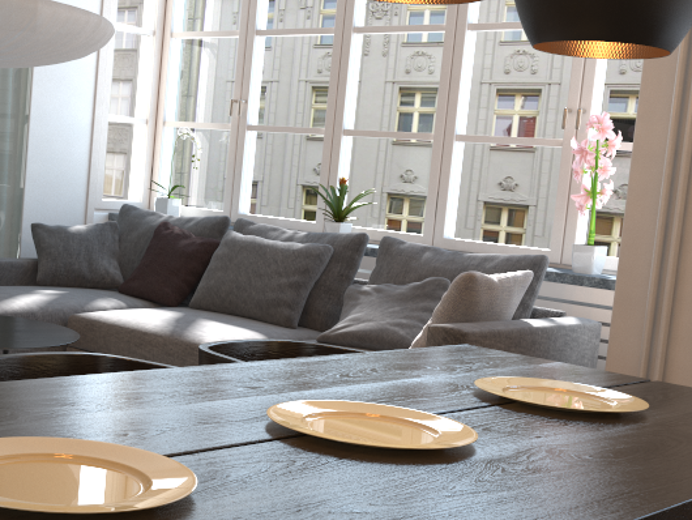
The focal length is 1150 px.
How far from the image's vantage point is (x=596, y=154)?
4946 millimetres

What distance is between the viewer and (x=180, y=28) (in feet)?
142

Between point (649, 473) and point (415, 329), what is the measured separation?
2804mm

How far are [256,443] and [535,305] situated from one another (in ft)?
11.2

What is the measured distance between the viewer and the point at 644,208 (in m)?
4.12

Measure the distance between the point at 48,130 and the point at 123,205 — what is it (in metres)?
0.61

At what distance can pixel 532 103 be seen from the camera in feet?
207

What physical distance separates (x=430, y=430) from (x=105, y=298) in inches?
149

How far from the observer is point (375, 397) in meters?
2.29

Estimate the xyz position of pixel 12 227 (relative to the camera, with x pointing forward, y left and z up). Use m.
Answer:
(6.24, 1.84, 0.18)

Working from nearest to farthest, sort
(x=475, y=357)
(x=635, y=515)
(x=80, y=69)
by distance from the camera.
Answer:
(x=635, y=515) → (x=475, y=357) → (x=80, y=69)

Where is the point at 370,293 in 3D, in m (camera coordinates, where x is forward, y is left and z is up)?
(4.97, -0.10, -0.14)

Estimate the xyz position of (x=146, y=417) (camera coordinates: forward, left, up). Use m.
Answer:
(1.88, 0.33, -0.26)

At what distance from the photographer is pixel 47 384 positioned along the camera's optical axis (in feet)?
6.77

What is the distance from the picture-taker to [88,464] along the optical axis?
1.54 metres

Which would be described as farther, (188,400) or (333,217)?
(333,217)

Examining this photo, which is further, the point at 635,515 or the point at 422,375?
the point at 422,375

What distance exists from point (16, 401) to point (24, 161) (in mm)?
4600

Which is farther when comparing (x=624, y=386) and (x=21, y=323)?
(x=21, y=323)

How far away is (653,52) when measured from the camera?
2536 millimetres

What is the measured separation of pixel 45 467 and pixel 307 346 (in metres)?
1.58

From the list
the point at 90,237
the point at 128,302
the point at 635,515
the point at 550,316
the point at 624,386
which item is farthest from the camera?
the point at 90,237

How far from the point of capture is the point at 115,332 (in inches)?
194
